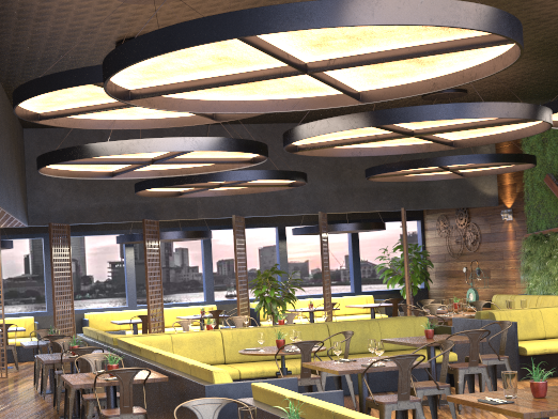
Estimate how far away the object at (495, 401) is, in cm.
625.3
